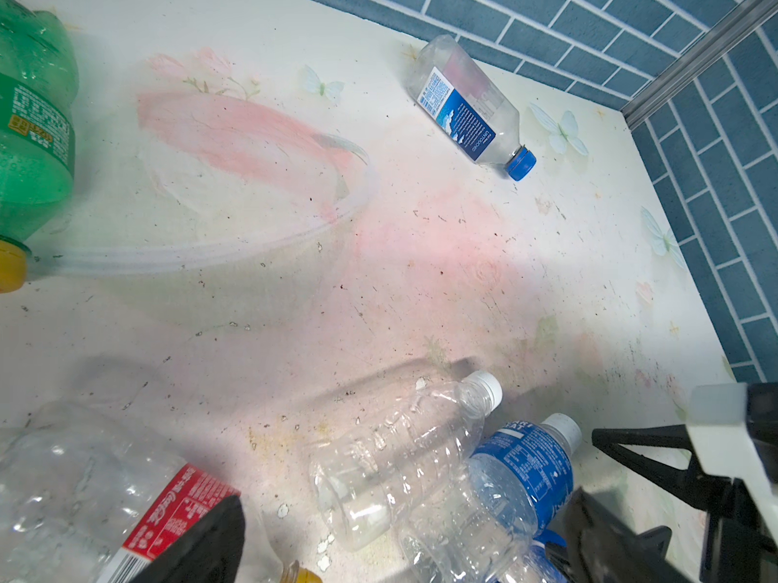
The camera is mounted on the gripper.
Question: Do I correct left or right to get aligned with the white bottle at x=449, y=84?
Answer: Right, that's it.

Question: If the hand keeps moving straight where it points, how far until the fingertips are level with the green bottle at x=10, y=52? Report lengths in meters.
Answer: Roughly 0.16 m.

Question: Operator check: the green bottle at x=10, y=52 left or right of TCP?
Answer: Left, that's it.

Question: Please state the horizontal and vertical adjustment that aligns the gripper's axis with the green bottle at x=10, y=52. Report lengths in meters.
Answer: It's 0.20 m to the left and 0.13 m up in the gripper's frame.

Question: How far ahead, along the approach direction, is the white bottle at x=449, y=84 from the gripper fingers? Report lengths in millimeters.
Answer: About 341 mm.

